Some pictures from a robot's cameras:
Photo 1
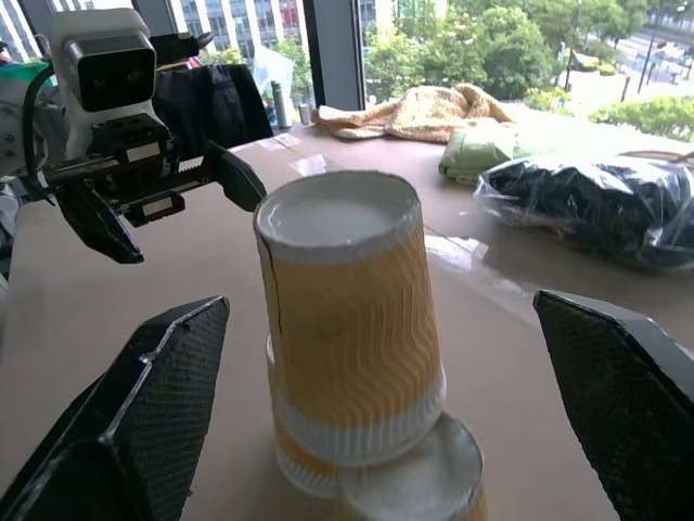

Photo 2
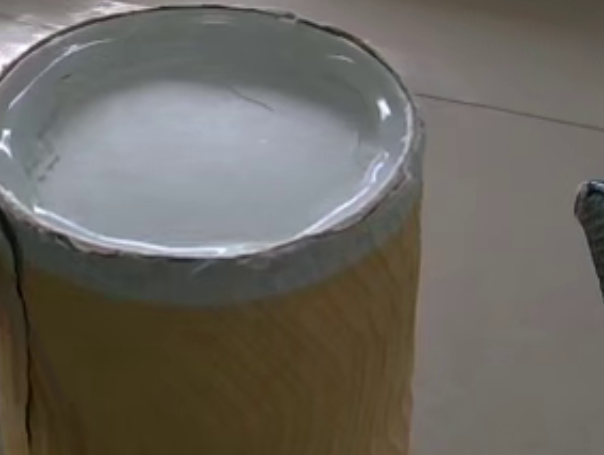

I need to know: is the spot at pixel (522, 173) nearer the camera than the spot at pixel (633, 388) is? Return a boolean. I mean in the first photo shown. false
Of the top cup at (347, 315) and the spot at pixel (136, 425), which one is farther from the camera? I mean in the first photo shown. the top cup at (347, 315)
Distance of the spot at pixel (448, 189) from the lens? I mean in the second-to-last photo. roughly 50.6 centimeters
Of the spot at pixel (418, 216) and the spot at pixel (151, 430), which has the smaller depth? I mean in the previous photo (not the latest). the spot at pixel (151, 430)
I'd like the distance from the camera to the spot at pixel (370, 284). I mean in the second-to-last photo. roughly 13.4 centimeters
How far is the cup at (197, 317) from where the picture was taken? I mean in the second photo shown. roughly 8.9 centimeters
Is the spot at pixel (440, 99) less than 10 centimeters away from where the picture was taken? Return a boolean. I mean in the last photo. false
